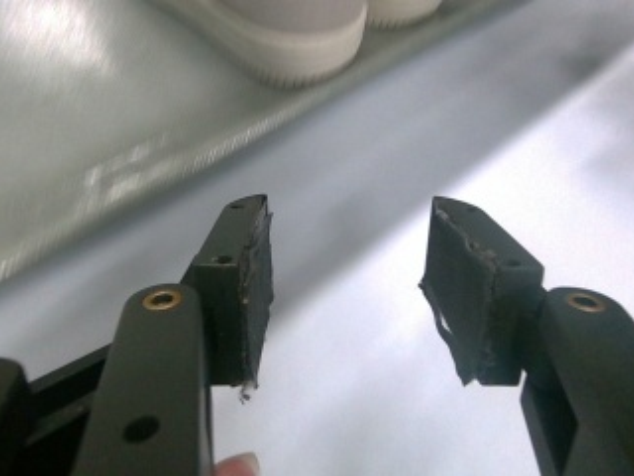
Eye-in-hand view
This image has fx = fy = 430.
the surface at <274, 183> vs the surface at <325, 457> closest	the surface at <325, 457>
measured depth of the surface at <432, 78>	211 millimeters
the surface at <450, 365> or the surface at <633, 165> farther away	the surface at <633, 165>
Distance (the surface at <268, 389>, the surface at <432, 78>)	164 millimeters
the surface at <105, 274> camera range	144 millimeters
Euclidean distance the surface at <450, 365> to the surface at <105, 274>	121 millimeters
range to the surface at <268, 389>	135 millimeters
